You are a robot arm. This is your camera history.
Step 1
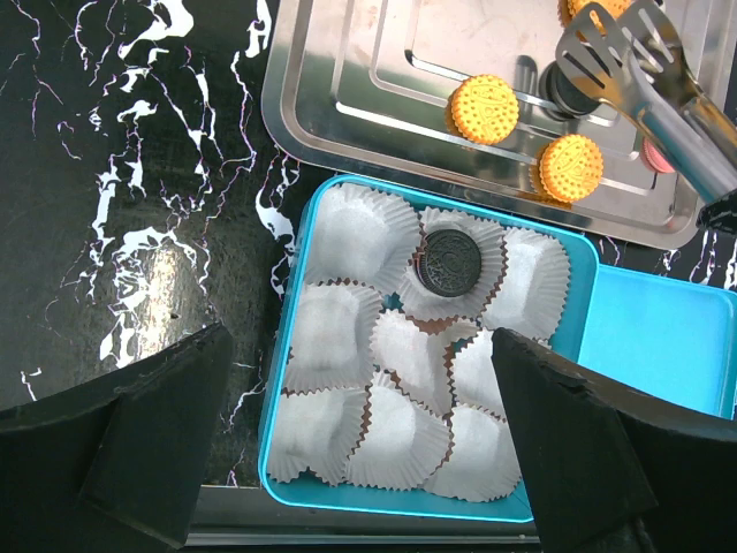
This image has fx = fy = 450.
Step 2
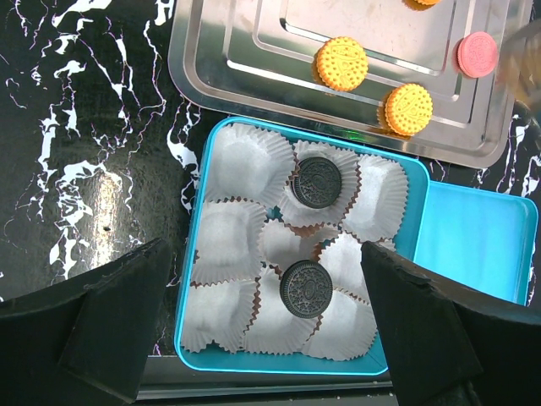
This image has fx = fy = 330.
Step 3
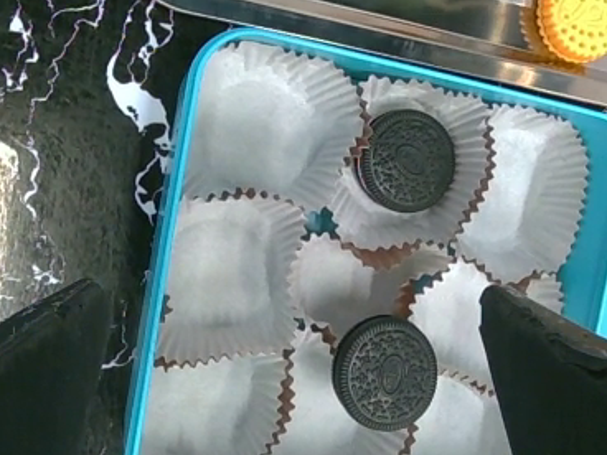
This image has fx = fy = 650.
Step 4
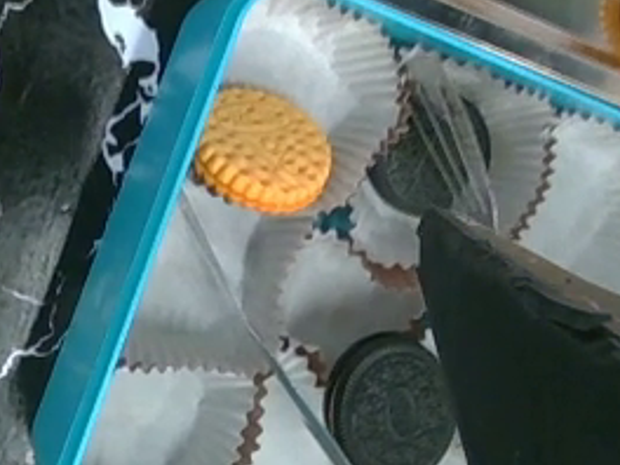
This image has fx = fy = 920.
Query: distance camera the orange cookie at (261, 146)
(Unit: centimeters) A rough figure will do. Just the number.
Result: 29
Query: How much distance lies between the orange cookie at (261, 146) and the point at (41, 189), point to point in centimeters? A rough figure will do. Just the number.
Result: 7
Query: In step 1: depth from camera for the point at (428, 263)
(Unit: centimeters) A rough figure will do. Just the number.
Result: 30
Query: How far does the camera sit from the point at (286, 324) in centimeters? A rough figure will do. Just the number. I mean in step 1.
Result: 24
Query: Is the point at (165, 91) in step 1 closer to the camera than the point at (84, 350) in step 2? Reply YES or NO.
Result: NO
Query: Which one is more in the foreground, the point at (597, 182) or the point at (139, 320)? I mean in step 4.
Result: point at (139, 320)
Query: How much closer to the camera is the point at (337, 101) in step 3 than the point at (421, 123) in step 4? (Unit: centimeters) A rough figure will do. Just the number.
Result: 5
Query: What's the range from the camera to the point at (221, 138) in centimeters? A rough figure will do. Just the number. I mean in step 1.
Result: 28
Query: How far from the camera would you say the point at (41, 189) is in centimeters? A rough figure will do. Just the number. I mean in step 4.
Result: 30
